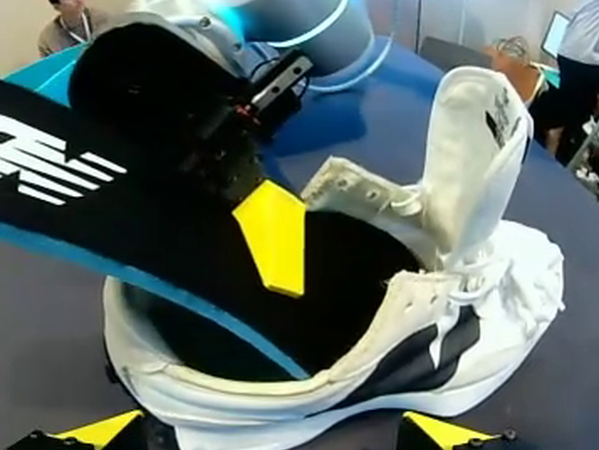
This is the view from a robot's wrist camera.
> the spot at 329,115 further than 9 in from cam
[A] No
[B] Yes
B
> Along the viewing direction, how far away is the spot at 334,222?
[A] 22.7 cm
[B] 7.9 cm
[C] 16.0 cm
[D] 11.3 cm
C
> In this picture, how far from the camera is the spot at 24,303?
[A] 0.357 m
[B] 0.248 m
B
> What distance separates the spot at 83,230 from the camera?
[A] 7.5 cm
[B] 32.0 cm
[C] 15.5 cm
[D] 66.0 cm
A
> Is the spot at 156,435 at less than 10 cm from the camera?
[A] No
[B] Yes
A
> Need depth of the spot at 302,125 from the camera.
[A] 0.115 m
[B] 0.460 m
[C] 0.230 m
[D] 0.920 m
B
